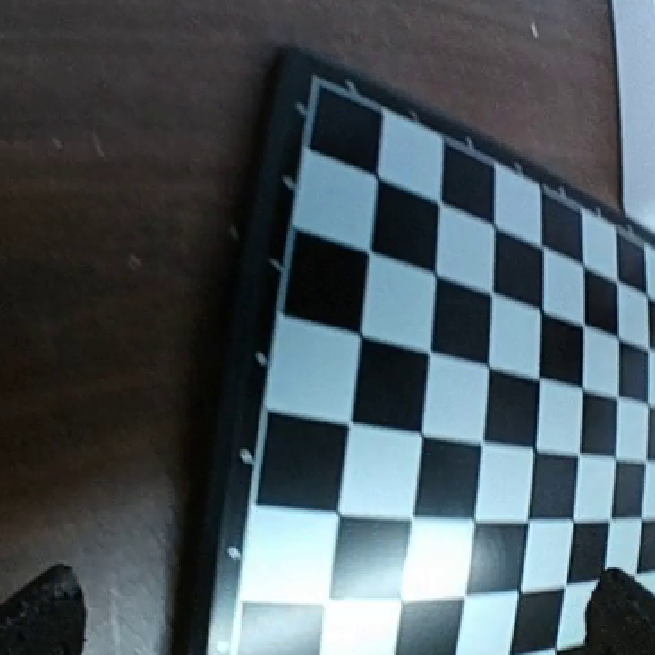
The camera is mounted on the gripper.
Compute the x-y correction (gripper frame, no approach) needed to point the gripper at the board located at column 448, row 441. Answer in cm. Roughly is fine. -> Move the gripper 4 centimetres right and 6 centimetres down.
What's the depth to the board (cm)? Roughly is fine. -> About 22 centimetres.
